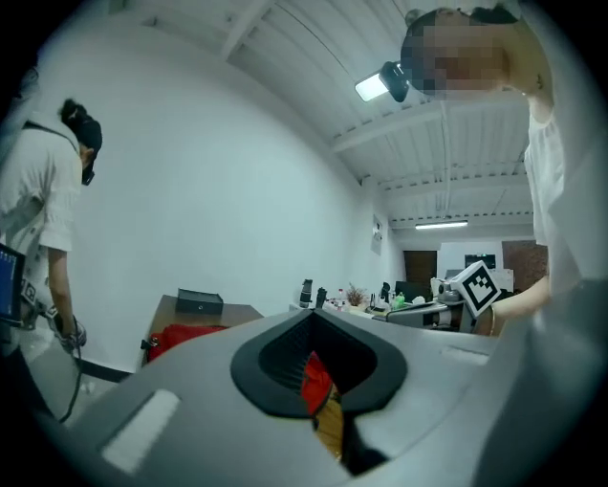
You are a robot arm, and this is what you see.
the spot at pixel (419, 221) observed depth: 3.2 metres
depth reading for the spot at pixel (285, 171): 1.2 metres
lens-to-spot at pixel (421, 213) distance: 3.0 metres
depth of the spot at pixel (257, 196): 1.0 metres
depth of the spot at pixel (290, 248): 1.3 metres
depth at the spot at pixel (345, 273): 1.9 metres
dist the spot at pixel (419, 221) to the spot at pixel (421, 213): 0.3 metres
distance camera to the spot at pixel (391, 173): 2.1 metres
